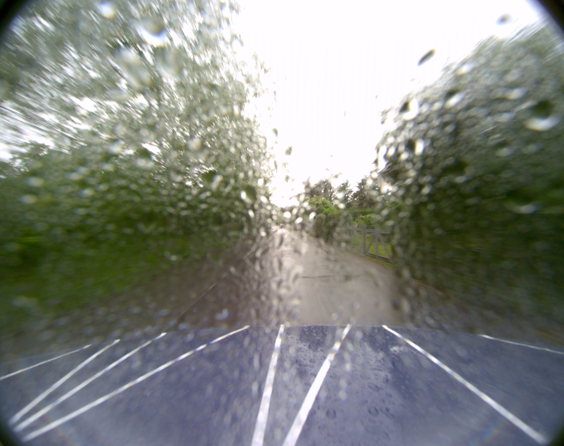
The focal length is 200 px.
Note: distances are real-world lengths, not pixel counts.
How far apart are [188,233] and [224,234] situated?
10.5 feet

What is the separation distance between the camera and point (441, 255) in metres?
4.08

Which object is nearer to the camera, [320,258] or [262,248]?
[320,258]

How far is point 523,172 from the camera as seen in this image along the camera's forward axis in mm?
2595

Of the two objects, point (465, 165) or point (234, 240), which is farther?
point (234, 240)

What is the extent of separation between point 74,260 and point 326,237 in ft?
46.5

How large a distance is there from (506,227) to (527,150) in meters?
1.07

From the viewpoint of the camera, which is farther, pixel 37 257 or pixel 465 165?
pixel 37 257

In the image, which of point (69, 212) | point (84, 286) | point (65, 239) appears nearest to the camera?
point (84, 286)

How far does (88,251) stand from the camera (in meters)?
4.44

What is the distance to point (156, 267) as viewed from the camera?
18.7 feet

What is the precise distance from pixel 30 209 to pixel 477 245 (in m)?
6.55

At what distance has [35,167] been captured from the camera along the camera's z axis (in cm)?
296

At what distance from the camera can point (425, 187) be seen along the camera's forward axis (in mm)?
4001

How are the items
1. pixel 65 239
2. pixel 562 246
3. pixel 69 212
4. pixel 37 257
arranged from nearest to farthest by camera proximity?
pixel 562 246
pixel 37 257
pixel 65 239
pixel 69 212

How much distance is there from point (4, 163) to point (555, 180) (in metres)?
7.24

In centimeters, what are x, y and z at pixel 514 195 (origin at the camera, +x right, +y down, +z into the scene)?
(322, -42, 276)

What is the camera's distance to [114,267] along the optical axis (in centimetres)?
466

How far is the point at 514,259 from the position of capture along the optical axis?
2845mm

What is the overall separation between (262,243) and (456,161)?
13.8 metres

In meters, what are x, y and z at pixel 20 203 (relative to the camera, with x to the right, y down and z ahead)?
(-3.30, -0.27, 2.49)

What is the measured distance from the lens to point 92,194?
150 inches

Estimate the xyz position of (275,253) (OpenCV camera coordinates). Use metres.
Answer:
(-0.42, 1.59, 11.17)
